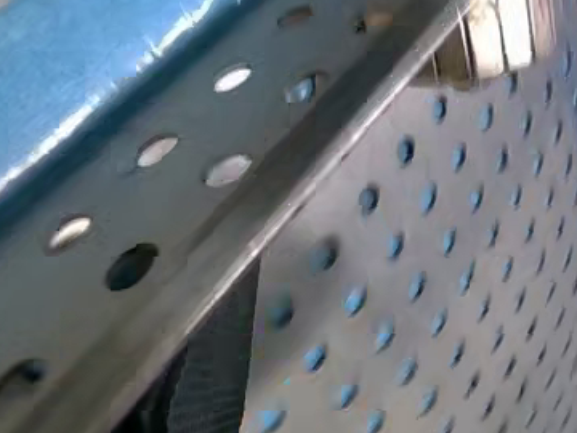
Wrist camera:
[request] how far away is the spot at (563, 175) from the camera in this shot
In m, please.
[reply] 0.230
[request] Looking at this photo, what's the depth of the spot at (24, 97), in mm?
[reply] 100
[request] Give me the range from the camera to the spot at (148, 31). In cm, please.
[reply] 10.9
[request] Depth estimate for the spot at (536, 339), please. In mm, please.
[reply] 243
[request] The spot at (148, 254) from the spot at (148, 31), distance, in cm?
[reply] 4.8
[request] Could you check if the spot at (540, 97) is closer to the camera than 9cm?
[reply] No
